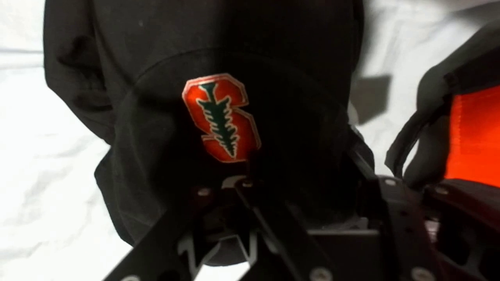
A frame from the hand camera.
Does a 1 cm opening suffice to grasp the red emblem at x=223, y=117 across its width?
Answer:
No
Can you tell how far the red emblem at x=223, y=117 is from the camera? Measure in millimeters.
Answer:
140 mm
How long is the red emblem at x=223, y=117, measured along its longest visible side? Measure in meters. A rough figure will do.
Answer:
0.05 m
